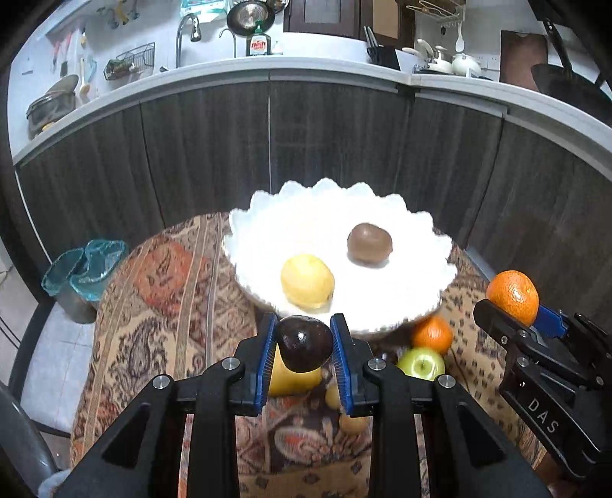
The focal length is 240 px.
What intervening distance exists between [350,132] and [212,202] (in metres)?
0.499

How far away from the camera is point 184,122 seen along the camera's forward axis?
0.542 metres

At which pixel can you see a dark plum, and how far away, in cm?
(304, 343), 10.1 cm

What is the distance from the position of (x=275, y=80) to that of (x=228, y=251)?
1.841 ft

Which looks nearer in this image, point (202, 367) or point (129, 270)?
point (202, 367)

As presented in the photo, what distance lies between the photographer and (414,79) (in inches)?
19.61

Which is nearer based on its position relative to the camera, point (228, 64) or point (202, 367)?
point (202, 367)

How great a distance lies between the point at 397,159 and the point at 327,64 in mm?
403

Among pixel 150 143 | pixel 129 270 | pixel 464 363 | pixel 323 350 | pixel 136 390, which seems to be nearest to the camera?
pixel 323 350

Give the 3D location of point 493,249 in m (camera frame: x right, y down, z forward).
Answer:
(0.409, -0.023, 0.388)

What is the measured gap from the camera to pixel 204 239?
0.360 metres

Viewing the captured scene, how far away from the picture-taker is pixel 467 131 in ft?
1.271

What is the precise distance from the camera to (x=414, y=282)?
28.1 centimetres

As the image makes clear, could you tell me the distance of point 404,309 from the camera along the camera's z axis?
25.0cm

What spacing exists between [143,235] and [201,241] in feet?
1.967

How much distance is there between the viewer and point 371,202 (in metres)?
0.373

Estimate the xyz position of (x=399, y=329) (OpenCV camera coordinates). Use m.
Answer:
(0.109, 0.078, 0.244)

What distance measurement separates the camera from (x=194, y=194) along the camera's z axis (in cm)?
69.6
